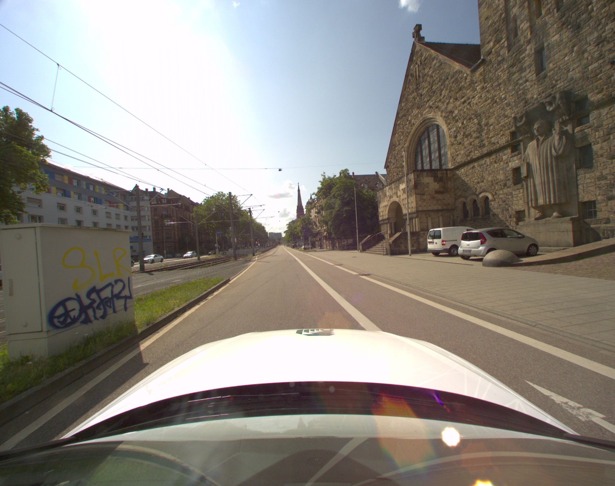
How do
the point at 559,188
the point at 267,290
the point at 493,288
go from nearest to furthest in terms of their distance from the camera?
the point at 493,288
the point at 267,290
the point at 559,188

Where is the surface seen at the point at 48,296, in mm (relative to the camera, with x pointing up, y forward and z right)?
(-723, 3077, -3517)

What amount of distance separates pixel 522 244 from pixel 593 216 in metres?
3.86

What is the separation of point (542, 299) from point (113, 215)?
7664 centimetres

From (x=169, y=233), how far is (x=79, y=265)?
74.1m

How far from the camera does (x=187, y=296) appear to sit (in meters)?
6.51

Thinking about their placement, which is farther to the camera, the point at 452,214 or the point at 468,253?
the point at 452,214

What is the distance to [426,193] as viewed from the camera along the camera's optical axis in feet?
63.2

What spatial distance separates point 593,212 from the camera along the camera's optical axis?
11.2 m

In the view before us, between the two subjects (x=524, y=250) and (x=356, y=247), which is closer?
(x=524, y=250)

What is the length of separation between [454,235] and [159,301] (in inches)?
607

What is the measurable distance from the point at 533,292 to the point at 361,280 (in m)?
5.02

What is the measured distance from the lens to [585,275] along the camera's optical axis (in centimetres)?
678

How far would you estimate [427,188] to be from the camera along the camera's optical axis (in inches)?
757

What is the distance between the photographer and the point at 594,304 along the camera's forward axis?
4.48m

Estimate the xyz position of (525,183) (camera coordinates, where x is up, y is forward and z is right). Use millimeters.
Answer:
(3505, 13963, 12963)

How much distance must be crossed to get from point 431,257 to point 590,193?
7.60m

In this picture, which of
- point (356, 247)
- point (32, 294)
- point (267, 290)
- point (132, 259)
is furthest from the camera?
point (356, 247)

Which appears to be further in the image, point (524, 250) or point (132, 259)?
point (524, 250)

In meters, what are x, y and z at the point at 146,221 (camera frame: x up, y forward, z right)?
(5.56, 64.57, -46.39)

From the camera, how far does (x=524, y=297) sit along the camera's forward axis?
5.28m

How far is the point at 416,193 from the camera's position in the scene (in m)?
19.3

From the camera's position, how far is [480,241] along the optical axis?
36.8 ft
